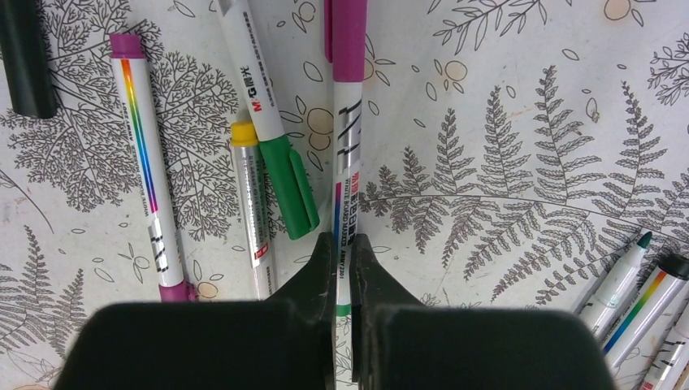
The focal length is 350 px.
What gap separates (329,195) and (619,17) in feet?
0.39

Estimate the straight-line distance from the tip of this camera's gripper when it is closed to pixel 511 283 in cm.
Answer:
7.9

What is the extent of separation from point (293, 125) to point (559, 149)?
10.3cm

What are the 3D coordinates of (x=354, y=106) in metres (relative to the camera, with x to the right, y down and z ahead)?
(0.002, -0.032, 0.120)

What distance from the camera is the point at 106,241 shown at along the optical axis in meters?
0.15

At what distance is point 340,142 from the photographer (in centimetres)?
12.5

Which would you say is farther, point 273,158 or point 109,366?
point 273,158

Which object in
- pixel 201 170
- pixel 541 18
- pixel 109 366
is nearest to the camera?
pixel 109 366

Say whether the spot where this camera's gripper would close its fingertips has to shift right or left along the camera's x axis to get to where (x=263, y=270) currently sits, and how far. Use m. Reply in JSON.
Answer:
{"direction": "left", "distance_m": 0.035}

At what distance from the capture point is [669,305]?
6.44 inches

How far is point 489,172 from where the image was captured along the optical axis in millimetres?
140

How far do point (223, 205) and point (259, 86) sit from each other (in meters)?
0.06

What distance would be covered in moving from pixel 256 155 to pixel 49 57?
0.08 m

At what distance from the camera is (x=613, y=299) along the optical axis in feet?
0.50

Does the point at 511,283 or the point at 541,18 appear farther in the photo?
the point at 511,283

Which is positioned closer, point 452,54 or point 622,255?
point 452,54

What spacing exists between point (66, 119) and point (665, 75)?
0.732ft

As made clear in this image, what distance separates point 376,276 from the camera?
96mm

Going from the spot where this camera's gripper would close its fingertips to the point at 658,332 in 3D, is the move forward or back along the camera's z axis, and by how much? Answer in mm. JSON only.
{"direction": "forward", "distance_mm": 20}

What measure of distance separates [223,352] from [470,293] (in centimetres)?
15.0

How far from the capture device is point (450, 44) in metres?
0.12

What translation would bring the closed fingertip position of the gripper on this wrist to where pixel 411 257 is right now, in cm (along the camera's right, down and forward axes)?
(2.9, 0.7, 0.6)

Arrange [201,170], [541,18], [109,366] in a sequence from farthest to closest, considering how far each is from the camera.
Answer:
[201,170], [541,18], [109,366]

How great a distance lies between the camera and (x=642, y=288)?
0.16 m

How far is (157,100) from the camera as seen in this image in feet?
0.43

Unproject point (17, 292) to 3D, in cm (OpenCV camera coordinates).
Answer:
(-15.7, 4.5, 16.6)

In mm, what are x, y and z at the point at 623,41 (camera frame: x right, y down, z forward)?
(96, -55, 121)
